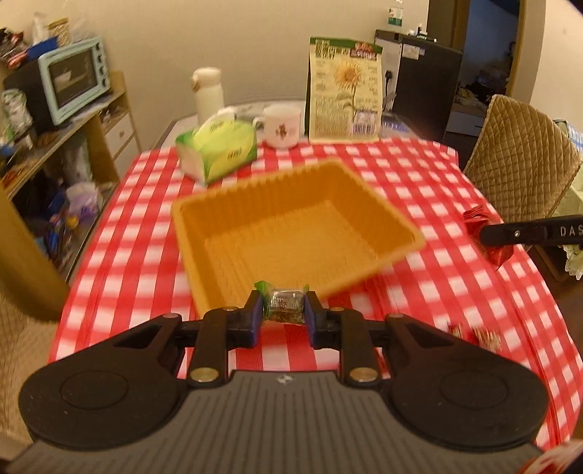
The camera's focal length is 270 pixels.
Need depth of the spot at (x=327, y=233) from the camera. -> ~40.5cm
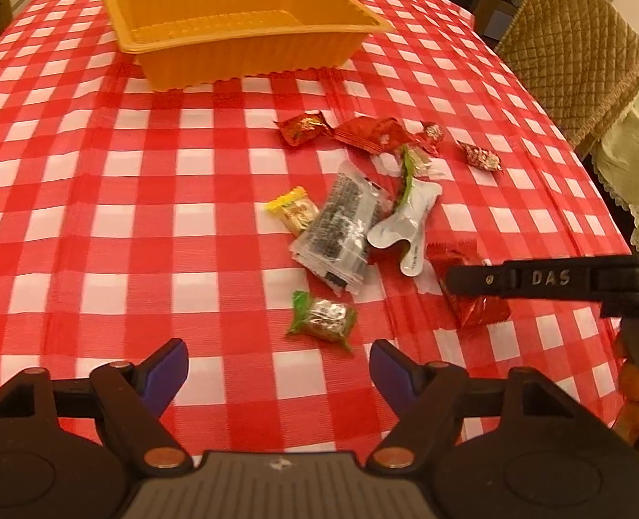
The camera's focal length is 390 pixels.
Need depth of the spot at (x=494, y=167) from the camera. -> ~35.1cm
